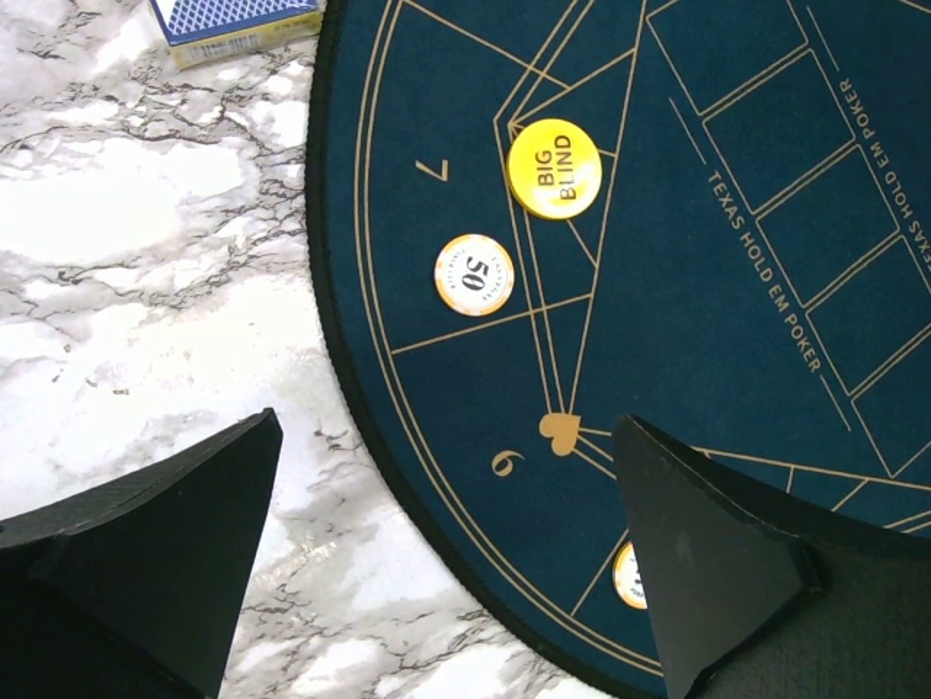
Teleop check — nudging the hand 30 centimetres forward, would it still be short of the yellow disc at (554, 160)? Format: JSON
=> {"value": false}
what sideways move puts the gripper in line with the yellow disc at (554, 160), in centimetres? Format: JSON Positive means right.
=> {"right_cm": 5.0}
